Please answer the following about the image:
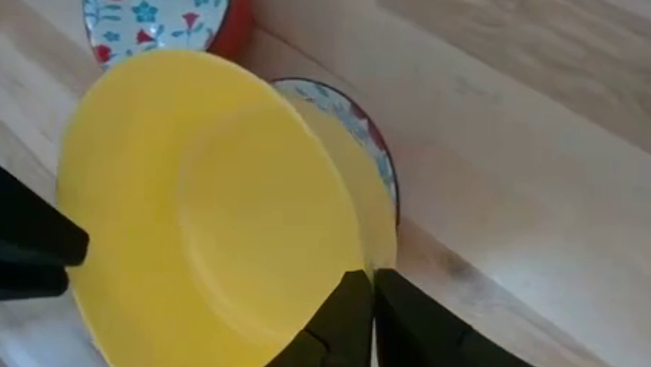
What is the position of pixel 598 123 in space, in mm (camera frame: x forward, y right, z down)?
(209, 123, -27)

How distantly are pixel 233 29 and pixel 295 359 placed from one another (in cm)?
22.6

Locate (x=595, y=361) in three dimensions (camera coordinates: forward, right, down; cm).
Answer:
(20.9, 12.6, 8.3)

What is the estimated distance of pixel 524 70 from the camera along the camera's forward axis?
22.4cm

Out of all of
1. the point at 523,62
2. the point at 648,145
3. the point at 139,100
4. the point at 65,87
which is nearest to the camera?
the point at 139,100

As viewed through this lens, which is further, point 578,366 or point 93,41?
point 93,41

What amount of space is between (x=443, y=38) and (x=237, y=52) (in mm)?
128

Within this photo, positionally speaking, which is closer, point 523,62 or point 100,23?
point 523,62

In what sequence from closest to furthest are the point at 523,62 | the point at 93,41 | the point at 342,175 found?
the point at 342,175, the point at 523,62, the point at 93,41

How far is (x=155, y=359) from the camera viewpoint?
0.527 ft

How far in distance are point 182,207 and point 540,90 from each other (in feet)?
0.556

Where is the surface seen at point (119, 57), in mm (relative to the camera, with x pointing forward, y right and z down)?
(299, -129, -79)

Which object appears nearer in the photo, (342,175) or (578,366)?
(342,175)

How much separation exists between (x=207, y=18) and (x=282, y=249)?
0.692 ft

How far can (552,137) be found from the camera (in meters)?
0.218

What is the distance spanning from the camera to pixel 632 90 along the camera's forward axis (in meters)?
0.202

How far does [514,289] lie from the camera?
8.93 inches

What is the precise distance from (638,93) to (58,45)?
0.421 meters

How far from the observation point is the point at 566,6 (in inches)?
8.47

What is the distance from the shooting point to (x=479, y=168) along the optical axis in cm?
23.5

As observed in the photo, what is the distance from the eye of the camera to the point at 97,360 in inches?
15.32

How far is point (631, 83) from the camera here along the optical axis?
0.202 meters

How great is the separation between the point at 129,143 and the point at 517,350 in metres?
0.200
